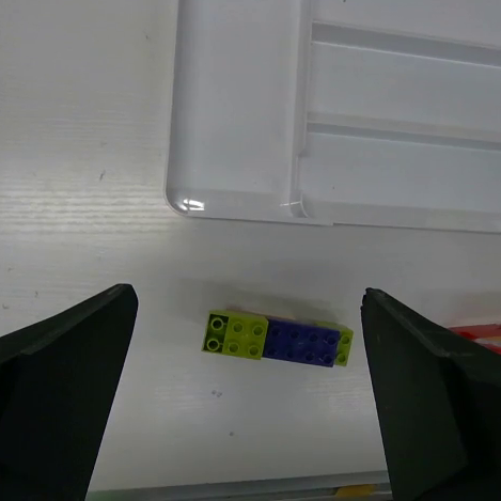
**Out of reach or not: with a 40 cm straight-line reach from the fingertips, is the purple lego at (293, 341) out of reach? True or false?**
false

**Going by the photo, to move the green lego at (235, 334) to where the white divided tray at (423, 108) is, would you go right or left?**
right

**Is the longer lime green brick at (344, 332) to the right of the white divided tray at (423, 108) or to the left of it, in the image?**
left

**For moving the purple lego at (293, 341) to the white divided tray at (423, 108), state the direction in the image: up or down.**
up

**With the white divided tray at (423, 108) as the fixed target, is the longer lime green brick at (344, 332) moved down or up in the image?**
up

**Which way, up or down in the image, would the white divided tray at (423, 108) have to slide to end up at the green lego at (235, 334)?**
down

